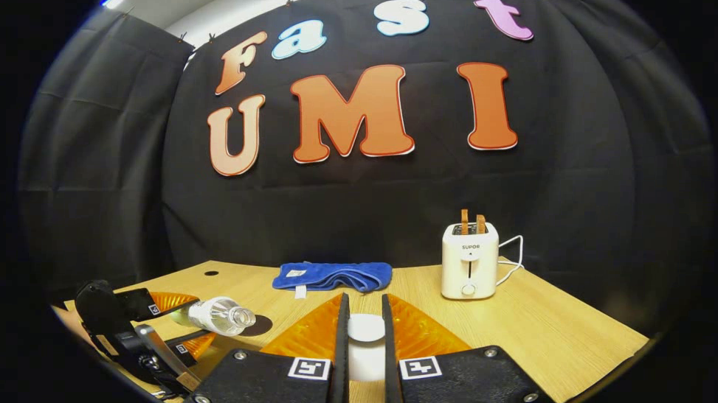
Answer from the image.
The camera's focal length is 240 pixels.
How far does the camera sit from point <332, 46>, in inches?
Seen from the camera, point <332, 46> lies at a depth of 25.4 in.

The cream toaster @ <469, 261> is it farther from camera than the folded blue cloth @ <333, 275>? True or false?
False

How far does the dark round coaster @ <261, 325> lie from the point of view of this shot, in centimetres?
The estimated depth of the dark round coaster @ <261, 325> from the camera is 40.1 cm.

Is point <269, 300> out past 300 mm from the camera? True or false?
True

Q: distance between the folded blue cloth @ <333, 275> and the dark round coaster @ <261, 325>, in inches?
As the crow flies, the folded blue cloth @ <333, 275> to the dark round coaster @ <261, 325> is 9.8 in.

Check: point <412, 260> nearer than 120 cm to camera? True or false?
True

